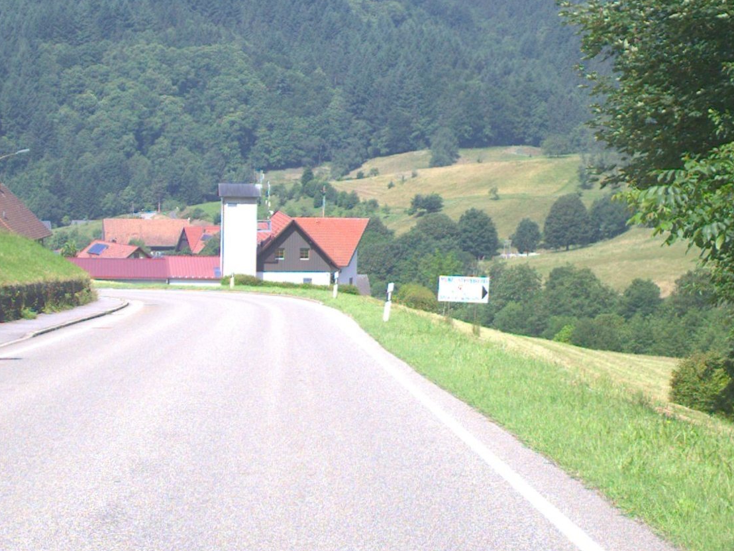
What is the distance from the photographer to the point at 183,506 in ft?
45.8

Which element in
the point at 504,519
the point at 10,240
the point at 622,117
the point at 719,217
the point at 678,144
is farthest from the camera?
the point at 10,240

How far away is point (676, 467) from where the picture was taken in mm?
15451

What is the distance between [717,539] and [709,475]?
3.01 m

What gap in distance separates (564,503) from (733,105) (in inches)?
407

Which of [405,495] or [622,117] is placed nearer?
[405,495]

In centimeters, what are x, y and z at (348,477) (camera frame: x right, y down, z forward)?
(-13, 141, 1594)

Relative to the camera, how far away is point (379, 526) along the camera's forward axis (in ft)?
42.8

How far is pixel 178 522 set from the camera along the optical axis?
13.0 metres

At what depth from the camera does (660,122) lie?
991 inches

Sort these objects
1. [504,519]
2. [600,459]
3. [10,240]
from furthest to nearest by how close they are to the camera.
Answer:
[10,240]
[600,459]
[504,519]

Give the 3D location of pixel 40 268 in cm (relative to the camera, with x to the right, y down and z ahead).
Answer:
(-877, -19, 6065)

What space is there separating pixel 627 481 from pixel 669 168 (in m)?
10.4

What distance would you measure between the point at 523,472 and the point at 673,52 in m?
8.31

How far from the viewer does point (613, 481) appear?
15.9m

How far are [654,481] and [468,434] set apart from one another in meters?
4.92

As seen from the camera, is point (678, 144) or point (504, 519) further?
point (678, 144)

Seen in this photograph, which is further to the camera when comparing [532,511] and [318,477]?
[318,477]

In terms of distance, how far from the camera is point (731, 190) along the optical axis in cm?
2567

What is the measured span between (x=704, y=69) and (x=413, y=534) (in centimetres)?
1242

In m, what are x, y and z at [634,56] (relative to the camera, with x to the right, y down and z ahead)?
(3.12, -2.54, 26.60)

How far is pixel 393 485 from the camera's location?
50.6 feet

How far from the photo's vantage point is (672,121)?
24520 mm
